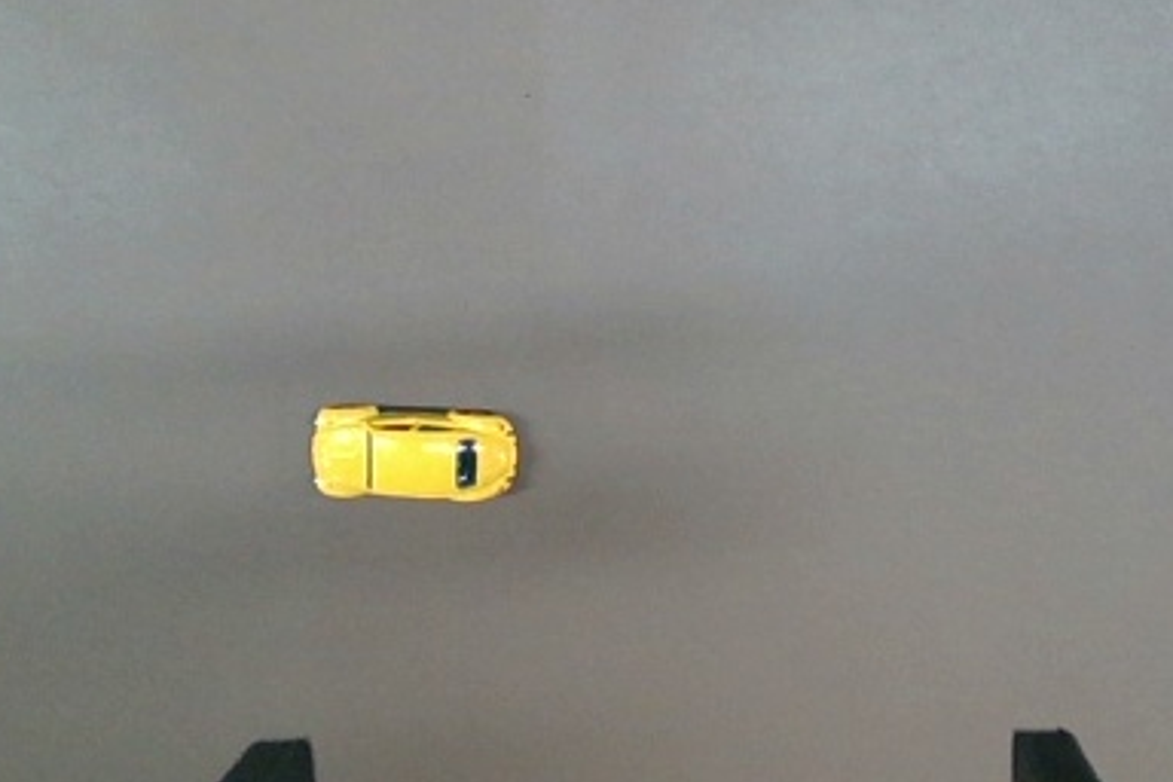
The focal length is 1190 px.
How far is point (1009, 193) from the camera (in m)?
0.605
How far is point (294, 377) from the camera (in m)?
0.621
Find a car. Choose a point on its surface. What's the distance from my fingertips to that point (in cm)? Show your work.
Where the fingertips would meet: pixel (668, 752), depth ≈ 16.4 cm
Car: pixel (416, 453), depth ≈ 59.4 cm
Ahead = object depth − fingertip depth = 59.4 − 16.4 = 43.0 cm
Right of the fingertips ≈ -15.5 cm
Down from the fingertips ≈ 0.6 cm
Straight-line distance = √(ahead² + right² + down²) = √(43.0² + (-15.5)² + 0.6²) = 45.7 cm
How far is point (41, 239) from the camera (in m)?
0.614
